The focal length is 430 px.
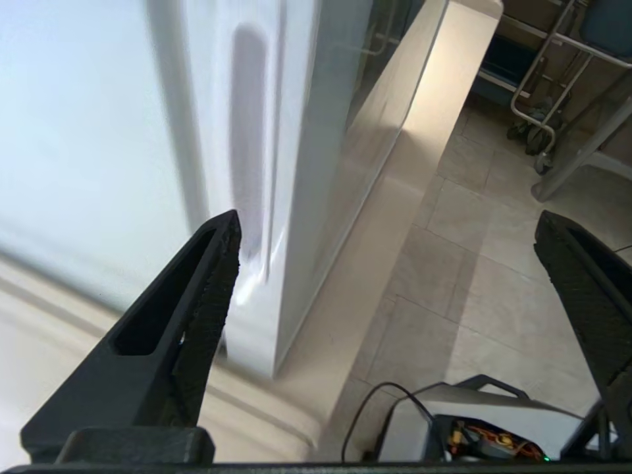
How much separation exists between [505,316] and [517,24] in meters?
1.206

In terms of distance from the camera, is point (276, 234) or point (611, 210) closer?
point (276, 234)

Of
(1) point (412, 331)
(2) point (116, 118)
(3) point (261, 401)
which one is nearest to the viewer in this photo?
(2) point (116, 118)

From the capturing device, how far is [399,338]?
4.559 ft

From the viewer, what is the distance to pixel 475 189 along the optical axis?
1831 millimetres

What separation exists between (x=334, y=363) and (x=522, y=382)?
49.14 inches

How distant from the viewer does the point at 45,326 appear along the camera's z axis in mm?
364

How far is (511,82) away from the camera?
1884 mm

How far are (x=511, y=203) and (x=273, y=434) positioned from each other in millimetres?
1763

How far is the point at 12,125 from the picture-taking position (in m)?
0.210

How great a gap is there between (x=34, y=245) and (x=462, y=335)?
134.9cm

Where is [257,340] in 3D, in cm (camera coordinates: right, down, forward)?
(-4.1, 7.3, 30.6)

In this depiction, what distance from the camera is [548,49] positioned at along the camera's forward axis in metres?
1.728

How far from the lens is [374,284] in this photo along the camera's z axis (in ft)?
1.469

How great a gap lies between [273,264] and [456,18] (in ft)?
2.703

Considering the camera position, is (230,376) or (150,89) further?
(230,376)

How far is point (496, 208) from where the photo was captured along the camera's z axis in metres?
1.789

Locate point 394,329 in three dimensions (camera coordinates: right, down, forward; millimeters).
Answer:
(261, 307, 1405)

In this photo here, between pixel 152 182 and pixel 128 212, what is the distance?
44 mm

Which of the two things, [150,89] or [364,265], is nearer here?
[150,89]

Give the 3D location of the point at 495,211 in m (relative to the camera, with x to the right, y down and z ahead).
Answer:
(0.767, -0.109, 1.778)

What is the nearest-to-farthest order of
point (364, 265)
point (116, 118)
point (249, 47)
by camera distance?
point (249, 47) < point (116, 118) < point (364, 265)

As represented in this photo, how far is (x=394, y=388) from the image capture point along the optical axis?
1297 mm
